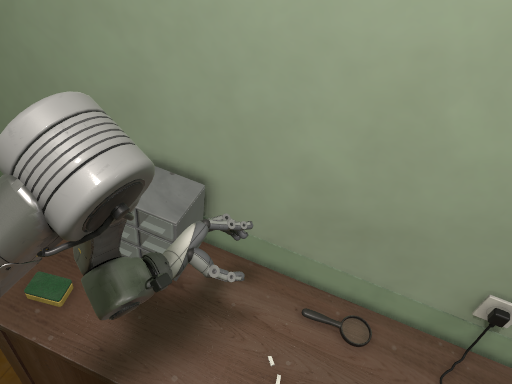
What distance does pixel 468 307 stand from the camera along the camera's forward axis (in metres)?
1.03

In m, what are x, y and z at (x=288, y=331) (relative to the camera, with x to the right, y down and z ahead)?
(0.083, 0.358, 1.090)

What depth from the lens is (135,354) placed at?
998 millimetres

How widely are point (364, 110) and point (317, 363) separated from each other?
2.039ft

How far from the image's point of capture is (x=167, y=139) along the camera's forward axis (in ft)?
3.50

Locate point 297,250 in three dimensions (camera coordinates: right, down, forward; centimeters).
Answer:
(11.2, 15.7, 114.2)

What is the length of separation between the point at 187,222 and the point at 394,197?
49.6 centimetres

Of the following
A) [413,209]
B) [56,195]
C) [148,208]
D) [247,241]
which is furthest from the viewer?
[247,241]

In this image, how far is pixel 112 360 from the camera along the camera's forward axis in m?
0.98

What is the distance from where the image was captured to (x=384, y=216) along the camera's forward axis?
95.8cm

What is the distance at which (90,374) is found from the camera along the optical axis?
1.02m

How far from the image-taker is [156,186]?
106.3 cm

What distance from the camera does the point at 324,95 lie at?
32.55 inches

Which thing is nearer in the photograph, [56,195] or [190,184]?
[56,195]

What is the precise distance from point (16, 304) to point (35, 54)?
0.62 m

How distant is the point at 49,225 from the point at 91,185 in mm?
73

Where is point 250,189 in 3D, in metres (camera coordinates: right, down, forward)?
(-0.014, -0.006, 1.065)

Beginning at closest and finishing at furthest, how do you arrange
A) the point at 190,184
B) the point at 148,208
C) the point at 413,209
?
1. the point at 413,209
2. the point at 148,208
3. the point at 190,184

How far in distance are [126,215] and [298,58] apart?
53.7 centimetres

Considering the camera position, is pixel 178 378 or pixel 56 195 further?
pixel 178 378

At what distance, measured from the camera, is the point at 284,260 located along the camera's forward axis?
118.3cm

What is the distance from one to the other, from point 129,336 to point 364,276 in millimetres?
608
